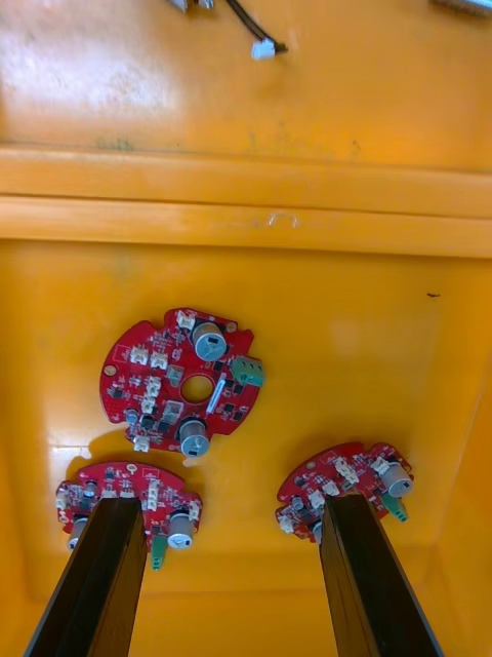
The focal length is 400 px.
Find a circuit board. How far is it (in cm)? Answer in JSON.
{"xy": [302, 498], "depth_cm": 26.0}
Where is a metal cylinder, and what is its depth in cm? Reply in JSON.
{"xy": [207, 341], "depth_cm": 20.4}
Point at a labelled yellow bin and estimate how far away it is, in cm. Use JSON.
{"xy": [340, 201], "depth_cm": 14.9}
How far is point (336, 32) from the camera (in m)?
0.185
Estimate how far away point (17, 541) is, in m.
0.267
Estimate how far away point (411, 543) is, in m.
0.300
